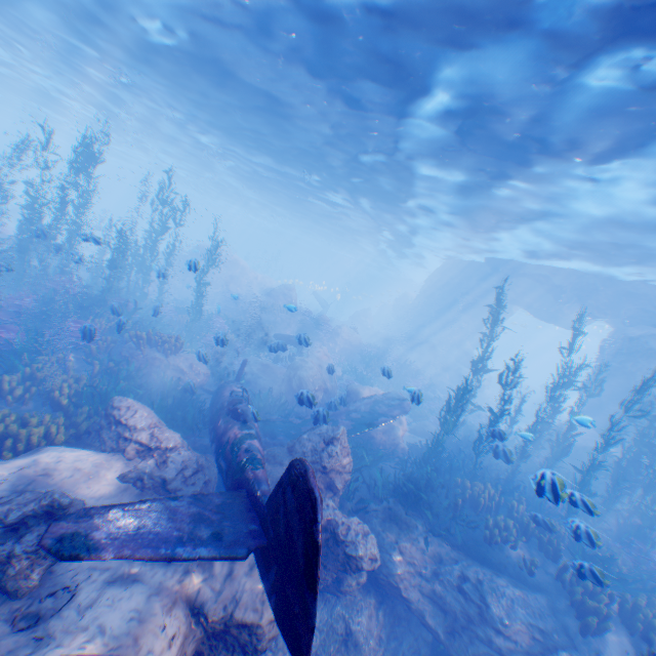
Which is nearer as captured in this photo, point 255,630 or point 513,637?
point 255,630

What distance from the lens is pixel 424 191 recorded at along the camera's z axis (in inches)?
746

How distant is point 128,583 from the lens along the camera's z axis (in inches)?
183

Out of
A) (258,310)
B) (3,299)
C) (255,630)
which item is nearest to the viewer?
(255,630)

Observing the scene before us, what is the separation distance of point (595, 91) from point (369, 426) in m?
11.2

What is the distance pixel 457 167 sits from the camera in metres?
14.9

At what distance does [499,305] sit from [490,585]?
9721 millimetres

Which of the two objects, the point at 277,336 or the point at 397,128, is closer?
the point at 397,128

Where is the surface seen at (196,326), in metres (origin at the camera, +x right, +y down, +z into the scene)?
(-8.13, -0.09, 20.23)

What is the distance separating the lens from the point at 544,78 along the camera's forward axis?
28.3 feet

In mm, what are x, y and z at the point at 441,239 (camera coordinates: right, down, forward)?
(9604, -7518, 27812)

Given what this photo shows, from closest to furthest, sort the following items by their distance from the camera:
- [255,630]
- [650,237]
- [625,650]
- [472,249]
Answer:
[255,630]
[625,650]
[650,237]
[472,249]

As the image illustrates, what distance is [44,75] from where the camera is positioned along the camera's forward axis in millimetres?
23938

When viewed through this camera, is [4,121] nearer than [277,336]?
No

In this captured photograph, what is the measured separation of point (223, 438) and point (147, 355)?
6475mm

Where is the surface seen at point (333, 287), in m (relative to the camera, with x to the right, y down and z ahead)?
(1.19, -8.52, 69.00)

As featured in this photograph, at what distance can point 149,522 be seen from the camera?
4234mm

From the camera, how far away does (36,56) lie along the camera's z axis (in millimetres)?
20859

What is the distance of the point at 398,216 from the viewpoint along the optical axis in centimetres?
2598

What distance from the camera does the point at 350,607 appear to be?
7785 millimetres

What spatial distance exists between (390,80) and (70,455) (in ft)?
44.8

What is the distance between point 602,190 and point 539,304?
1689 cm

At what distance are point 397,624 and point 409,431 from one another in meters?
10.5
